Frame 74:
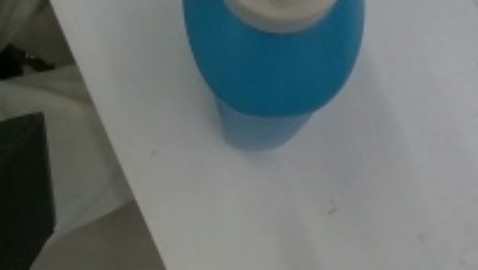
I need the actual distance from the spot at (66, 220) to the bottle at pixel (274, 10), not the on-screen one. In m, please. roughly 0.371 meters
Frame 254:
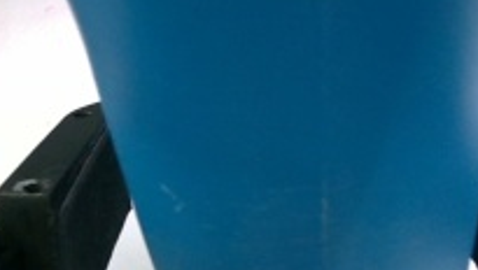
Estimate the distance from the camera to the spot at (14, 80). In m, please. roughly 0.306 meters
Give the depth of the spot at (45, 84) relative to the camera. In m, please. roughly 0.298 meters
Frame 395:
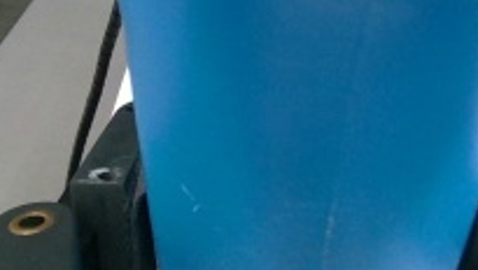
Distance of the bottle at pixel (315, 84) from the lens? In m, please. roughly 0.048 meters
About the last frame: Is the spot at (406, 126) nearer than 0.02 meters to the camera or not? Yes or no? no
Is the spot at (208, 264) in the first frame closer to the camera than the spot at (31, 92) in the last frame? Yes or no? yes
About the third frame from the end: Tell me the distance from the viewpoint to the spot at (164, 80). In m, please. roughly 0.305 meters
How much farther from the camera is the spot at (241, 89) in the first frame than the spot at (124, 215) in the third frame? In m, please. 0.067 meters
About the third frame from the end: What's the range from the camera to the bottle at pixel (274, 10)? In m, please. roughly 0.110 meters
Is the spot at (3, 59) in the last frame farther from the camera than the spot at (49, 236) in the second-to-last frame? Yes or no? yes
